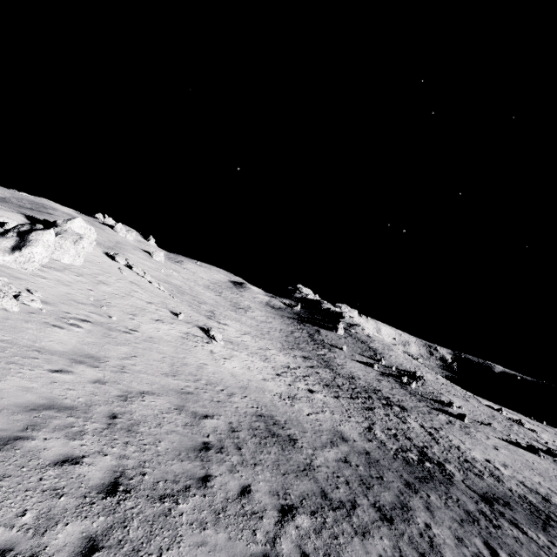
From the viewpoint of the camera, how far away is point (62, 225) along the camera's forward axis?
19.4m

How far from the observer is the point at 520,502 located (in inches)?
632

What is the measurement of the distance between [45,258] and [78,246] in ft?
13.1

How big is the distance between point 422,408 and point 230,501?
36.3 metres

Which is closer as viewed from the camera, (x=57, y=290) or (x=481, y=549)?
(x=481, y=549)

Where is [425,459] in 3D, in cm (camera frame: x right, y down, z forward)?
(931, 1146, 1767)

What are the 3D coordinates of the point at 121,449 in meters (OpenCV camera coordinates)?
(-3.74, 4.07, 6.62)

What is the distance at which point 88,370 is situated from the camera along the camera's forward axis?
9.64 metres

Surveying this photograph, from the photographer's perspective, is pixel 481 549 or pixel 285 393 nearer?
pixel 481 549

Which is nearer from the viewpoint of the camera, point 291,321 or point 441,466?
point 441,466

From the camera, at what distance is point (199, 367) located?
1628 cm

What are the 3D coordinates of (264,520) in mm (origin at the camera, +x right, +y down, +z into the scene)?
(-329, 5538, 6387)

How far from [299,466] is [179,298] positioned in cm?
2817

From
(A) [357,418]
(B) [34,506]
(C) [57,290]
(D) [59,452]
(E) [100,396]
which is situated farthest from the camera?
(A) [357,418]

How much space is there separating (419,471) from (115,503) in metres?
15.9

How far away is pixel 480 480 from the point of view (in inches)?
685

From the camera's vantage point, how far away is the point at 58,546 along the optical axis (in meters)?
3.94

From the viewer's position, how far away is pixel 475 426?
36.1 meters

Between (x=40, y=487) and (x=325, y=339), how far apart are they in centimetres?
6437

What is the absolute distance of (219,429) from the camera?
10.3 m

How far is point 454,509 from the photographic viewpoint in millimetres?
11648

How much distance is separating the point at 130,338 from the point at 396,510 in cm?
1384

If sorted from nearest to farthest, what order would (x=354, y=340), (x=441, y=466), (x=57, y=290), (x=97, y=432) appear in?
(x=97, y=432) → (x=57, y=290) → (x=441, y=466) → (x=354, y=340)
